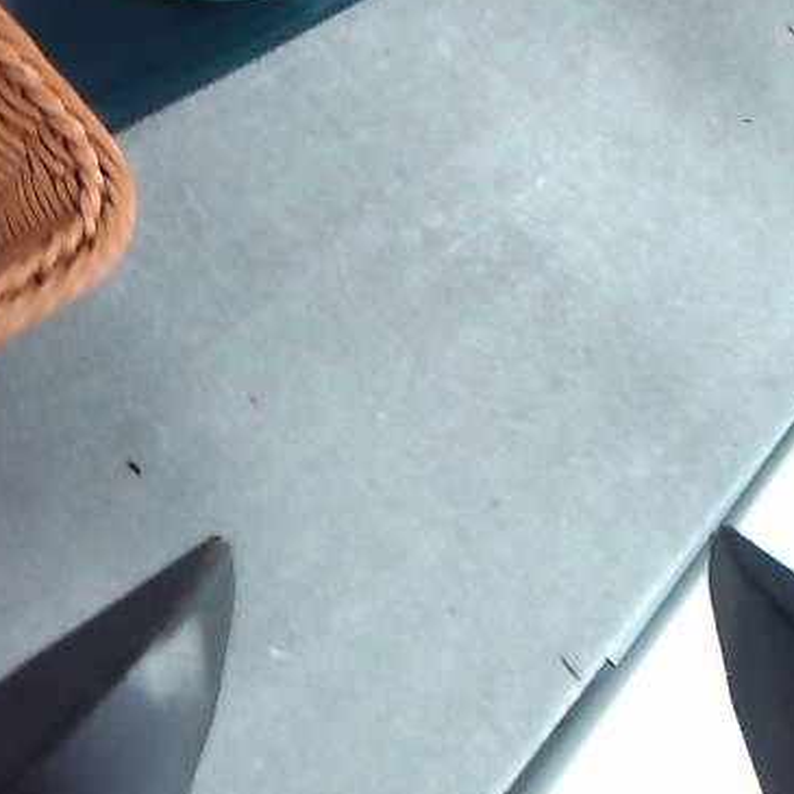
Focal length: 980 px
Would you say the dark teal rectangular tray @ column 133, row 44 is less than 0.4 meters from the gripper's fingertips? Yes.
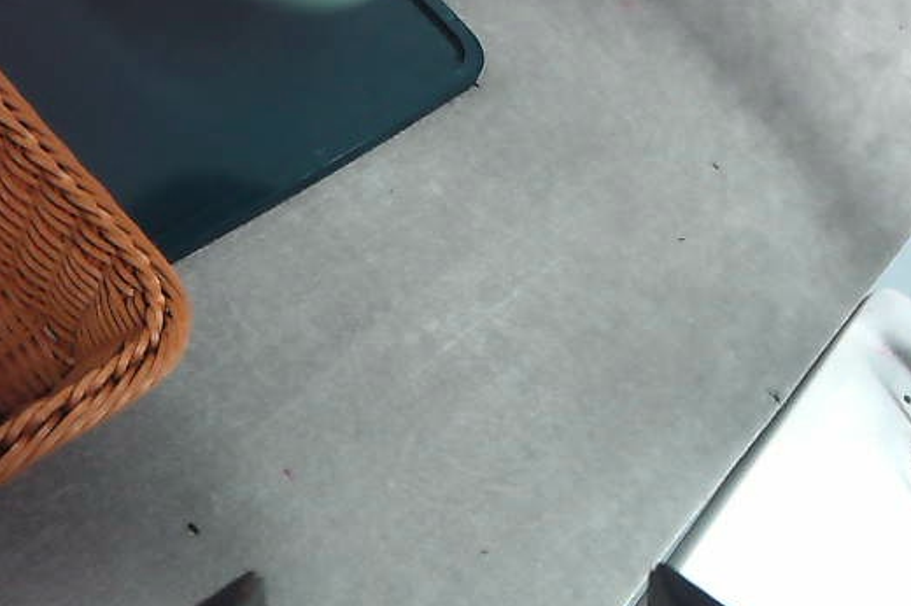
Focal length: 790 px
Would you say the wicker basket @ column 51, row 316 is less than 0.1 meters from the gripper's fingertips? No.
